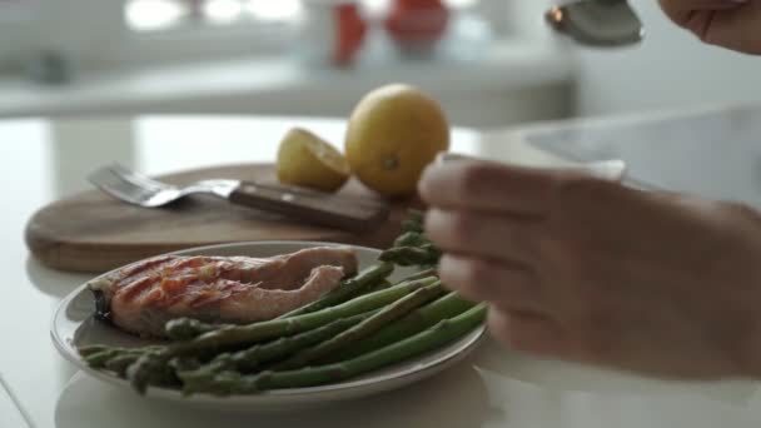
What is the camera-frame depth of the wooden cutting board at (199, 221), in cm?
110.7
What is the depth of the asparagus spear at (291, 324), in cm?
85.7
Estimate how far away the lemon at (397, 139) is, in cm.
117.1
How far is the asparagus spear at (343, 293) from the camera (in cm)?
92.5
